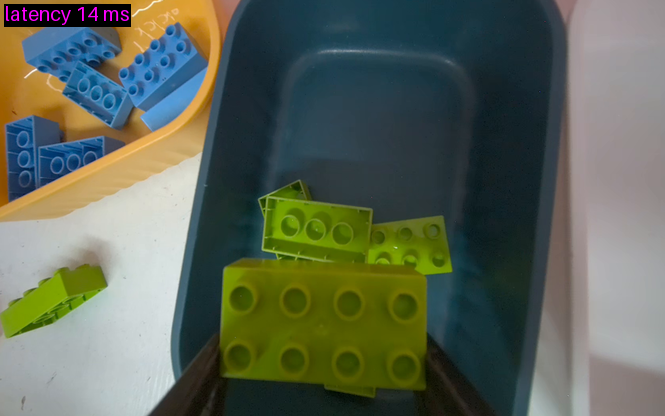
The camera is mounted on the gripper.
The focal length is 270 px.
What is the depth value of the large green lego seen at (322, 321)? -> 3.2 inches
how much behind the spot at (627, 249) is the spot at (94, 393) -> 1.6 inches
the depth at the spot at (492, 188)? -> 6.2 inches
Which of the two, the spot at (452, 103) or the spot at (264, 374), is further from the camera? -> the spot at (452, 103)
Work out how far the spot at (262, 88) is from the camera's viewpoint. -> 6.9 inches
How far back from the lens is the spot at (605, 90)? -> 6.9 inches
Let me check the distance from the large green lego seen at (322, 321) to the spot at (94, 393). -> 10.2 inches
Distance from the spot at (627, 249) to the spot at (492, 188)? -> 3.6 inches
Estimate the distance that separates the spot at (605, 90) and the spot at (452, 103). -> 3.5 inches
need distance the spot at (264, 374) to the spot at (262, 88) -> 6.2 inches
